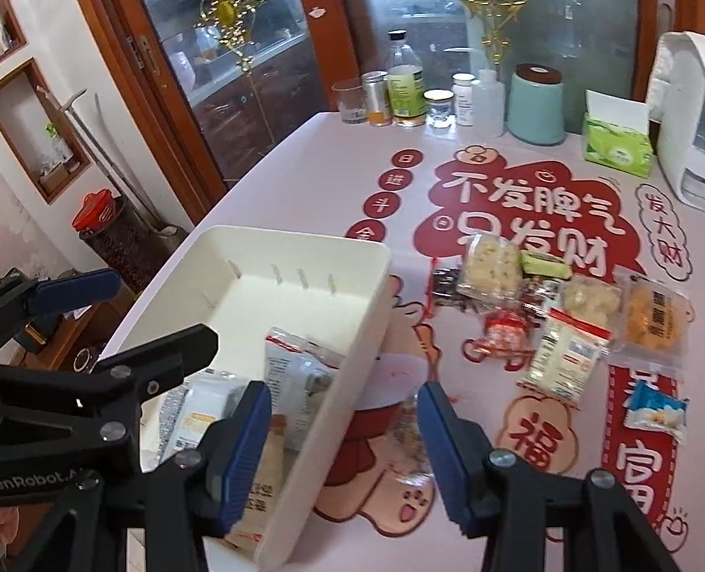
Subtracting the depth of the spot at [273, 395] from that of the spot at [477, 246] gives 89 millimeters.
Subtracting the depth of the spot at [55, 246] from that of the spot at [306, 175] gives -536 millimeters.
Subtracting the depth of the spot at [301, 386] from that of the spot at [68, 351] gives 711 millimeters.
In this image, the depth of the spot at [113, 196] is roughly 1233 millimeters.
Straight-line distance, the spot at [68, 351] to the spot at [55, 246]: 490 millimeters.
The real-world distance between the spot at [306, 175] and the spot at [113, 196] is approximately 1142 millimeters.
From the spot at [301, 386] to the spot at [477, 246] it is 235 millimeters.
